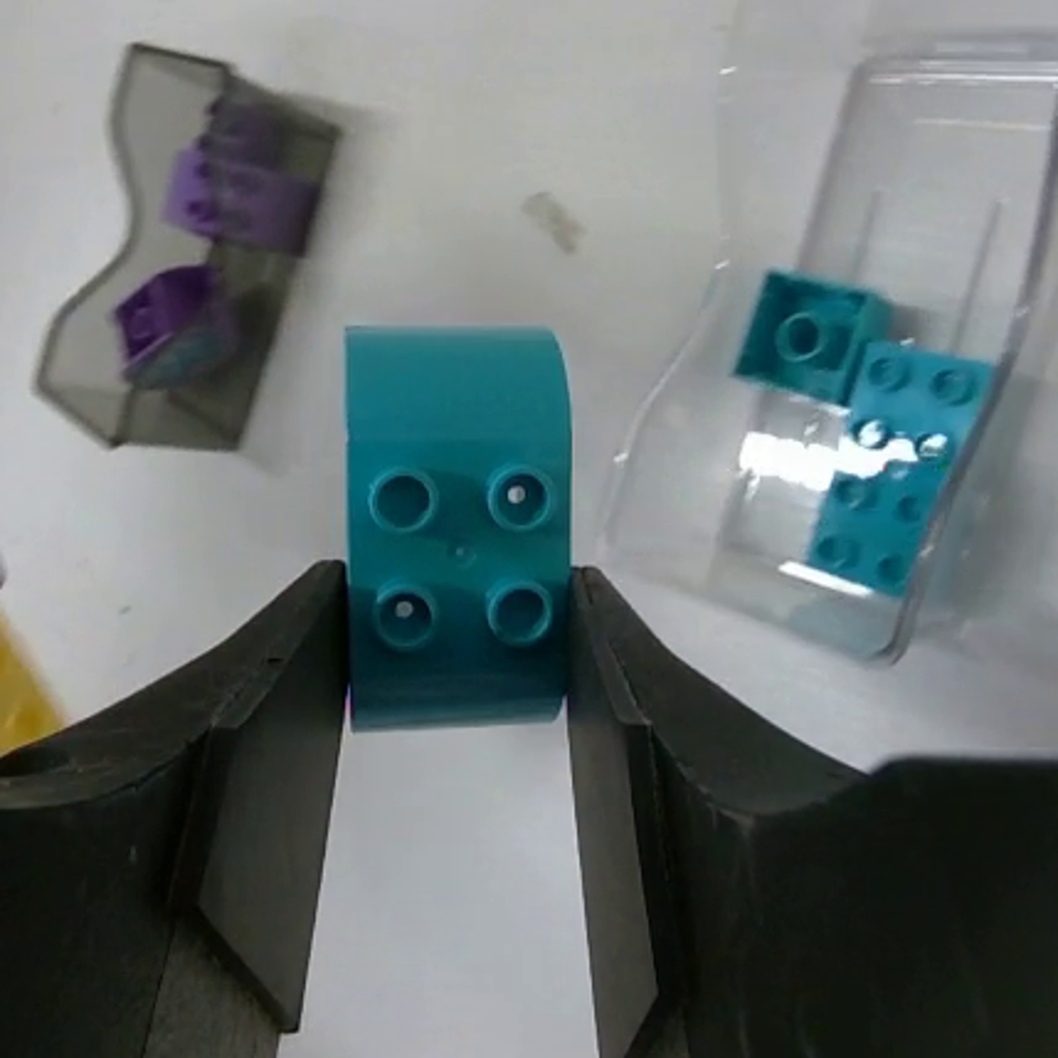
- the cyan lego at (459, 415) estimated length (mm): 57
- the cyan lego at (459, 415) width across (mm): 30
